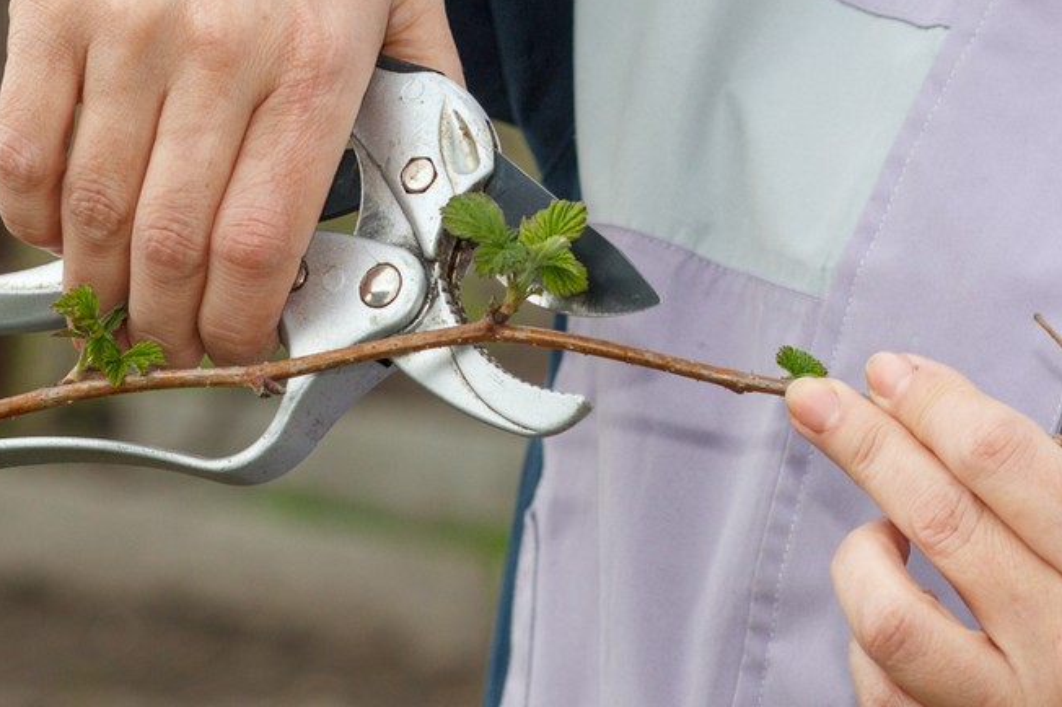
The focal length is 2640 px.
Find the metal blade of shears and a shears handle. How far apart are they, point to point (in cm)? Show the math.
Metal blade of shears: at (588, 251), depth ~ 59.1 cm
Shears handle: at (41, 285), depth ~ 62.7 cm
Difference across the image ~ 12.9 cm
Depth difference = 62.7 - 59.1 = 3.6 cm
Straight-line distance = sqrt(difference across the image**2 + depth difference**2) = sqrt(12.9**2 + 3.6**2) = 13.4 cm
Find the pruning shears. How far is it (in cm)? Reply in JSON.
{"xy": [323, 298], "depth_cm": 60.8}
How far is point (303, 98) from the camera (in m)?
0.56
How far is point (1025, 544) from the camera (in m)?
0.53
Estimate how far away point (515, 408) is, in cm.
58.4
